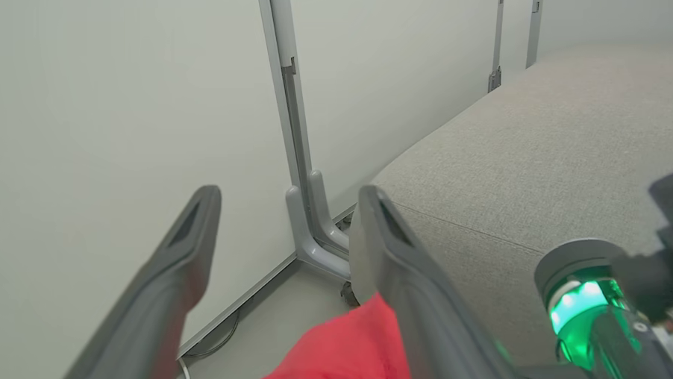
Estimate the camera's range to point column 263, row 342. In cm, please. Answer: 73.3 cm
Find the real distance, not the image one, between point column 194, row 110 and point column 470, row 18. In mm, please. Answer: 1048 mm
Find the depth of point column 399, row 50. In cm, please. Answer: 95.8 cm
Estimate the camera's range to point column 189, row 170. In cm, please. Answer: 57.2 cm
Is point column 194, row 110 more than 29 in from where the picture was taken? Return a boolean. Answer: False
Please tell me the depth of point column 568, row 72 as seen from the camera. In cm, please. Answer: 82.1 cm
